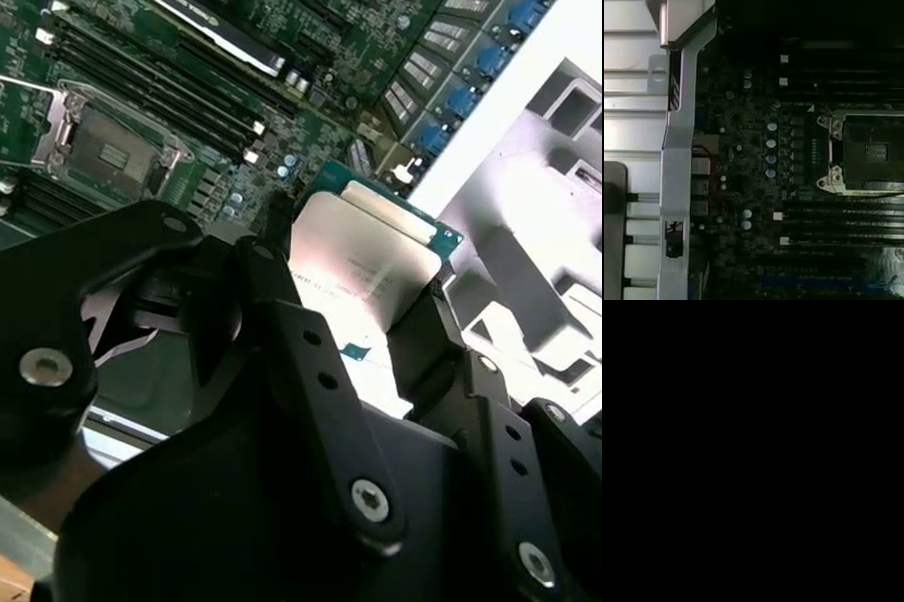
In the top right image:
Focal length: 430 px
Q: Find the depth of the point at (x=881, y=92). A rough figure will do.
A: 39 cm
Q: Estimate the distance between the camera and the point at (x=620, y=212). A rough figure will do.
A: 38 cm
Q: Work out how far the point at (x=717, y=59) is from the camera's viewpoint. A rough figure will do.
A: 39 cm
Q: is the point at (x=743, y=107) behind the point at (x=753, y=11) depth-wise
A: yep
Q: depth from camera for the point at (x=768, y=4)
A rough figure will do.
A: 29 cm
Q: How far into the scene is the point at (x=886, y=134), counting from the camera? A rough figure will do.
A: 39 cm
